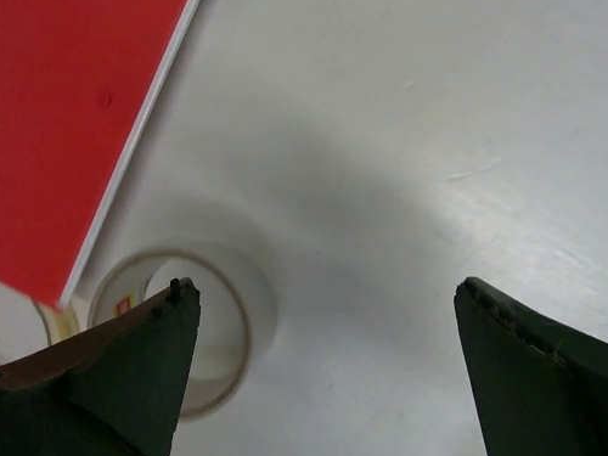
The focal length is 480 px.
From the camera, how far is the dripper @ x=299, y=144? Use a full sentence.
No dripper in view, so I can't say.

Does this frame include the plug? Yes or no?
No.

Please tell me the depth of the surface at x=111, y=266 as seen from the camera. Use a full sentence.
The surface at x=111, y=266 has a depth from the camera of 28.3 centimetres.

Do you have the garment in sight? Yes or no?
No.

How far off is the tape roll @ x=255, y=297 from whoever took this picture? Use a full sentence.
Seen from the camera, the tape roll @ x=255, y=297 lies at a depth of 26.8 centimetres.

